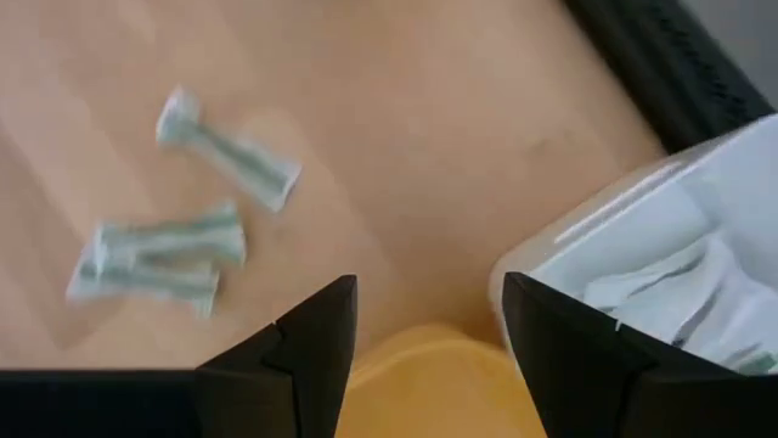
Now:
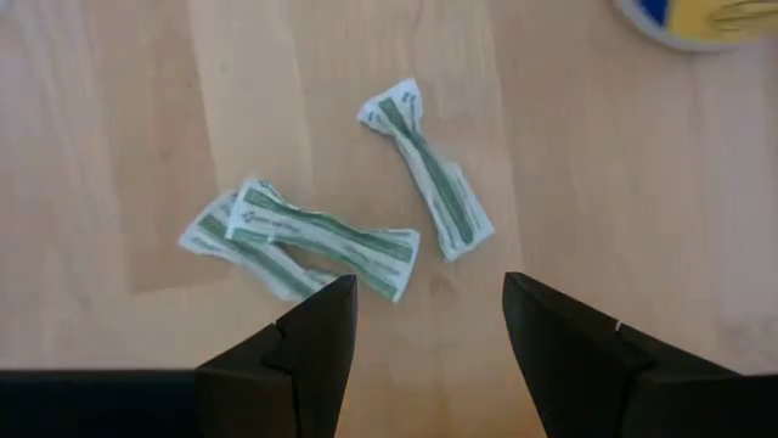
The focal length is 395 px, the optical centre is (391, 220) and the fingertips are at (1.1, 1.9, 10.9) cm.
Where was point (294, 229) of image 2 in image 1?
[147, 243]
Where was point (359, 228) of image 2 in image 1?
[191, 218]
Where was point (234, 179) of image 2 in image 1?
[88, 227]
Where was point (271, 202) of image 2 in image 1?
[123, 233]
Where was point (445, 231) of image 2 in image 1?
[260, 190]
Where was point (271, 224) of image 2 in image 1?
[128, 248]
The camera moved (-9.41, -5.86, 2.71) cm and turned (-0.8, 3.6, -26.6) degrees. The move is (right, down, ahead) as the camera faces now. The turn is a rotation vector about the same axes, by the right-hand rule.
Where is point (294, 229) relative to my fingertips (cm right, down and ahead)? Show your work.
Match in image 1: (147, 243)
Lens distortion: small
With the camera's turn undone = (147, 243) rotated by (0.8, -3.6, 26.6) degrees = (129, 116)
Disparity in x = 129 − 294 = -165 px
Pixels from centre = 129 − 391 = -262 px
Depth = (focal length × move right − pixels from centre × move ahead) ÷ disparity = (395 × (-9.41) − (-262) × 2.71) ÷ (-165) = (-3716.95 − (-710.02)) ÷ (-165) = -3006.93 ÷ (-165) = 18.2 cm
Right of the camera = (x − centre x) × depth ÷ focal length = (294 − 391) × 18.2 ÷ 395 = -4.5 cm
Down from the camera = (y − centre y) × depth ÷ focal length = (229 − 220) × 18.2 ÷ 395 = 0.4 cm
Offset = (right, down, depth) − fingertips = (-4.5, 0.4, 18.2) − (1.1, 1.9, 10.9) = (-5.6, -1.5, 7.3) cm
Between the fingers? no
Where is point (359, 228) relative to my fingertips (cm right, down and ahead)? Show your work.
Match in image 1: (191, 218)
Lens distortion: small
With the camera's turn undone = (191, 218) rotated by (0.8, -3.6, 26.6) degrees = (184, 114)
Disparity in x = 184 − 359 = -175 px
Pixels from centre = 184 − 391 = -207 px
Depth = (focal length × move right − pixels from centre × move ahead) ÷ disparity = (395 × (-9.41) − (-207) × 2.71) ÷ (-175) = (-3716.95 − (-560.97)) ÷ (-175) = -3155.98 ÷ (-175) = 18.0 cm
Right of the camera = (x − centre x) × depth ÷ focal length = (359 − 391) × 18.0 ÷ 395 = -1.5 cm
Down from the camera = (y − centre y) × depth ÷ focal length = (228 − 220) × 18.0 ÷ 395 = 0.4 cm
Offset = (right, down, depth) − fingertips = (-1.5, 0.4, 18.0) − (1.1, 1.9, 10.9) = (-2.6, -1.5, 7.1) cm
Between the fingers? no
